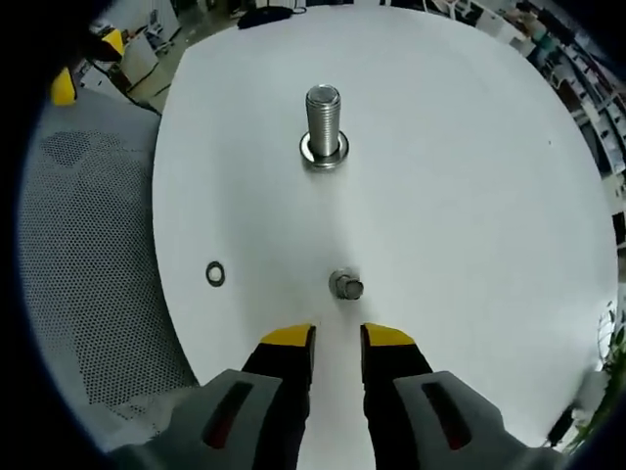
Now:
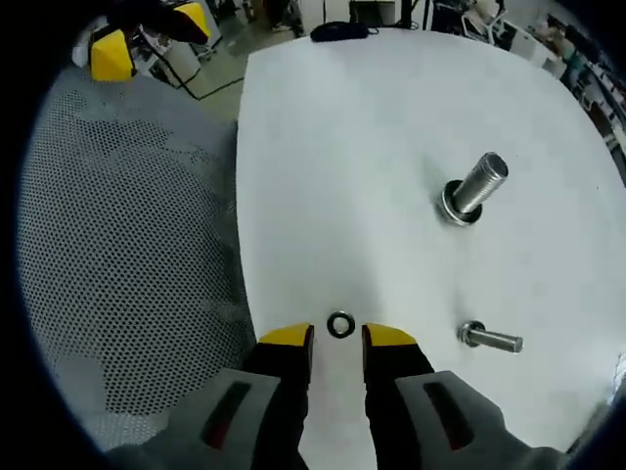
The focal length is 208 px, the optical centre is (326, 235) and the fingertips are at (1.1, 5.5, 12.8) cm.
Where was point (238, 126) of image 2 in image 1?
[162, 120]
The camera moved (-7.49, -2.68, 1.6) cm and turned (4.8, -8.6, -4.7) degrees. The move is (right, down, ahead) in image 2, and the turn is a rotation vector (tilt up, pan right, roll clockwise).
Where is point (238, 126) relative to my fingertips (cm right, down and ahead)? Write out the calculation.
In image 1: (162, 120)
Lens distortion: too large to triangulate
Depth ~ 21.8 cm
Right of the camera ~ -11.2 cm
Down from the camera ~ -13.6 cm
Offset = (right, down, depth) - fingertips = (-11.2, -13.6, 21.8) - (1.1, 5.5, 12.8) = (-12.3, -19.1, 9.0) cm
Between the fingers? no
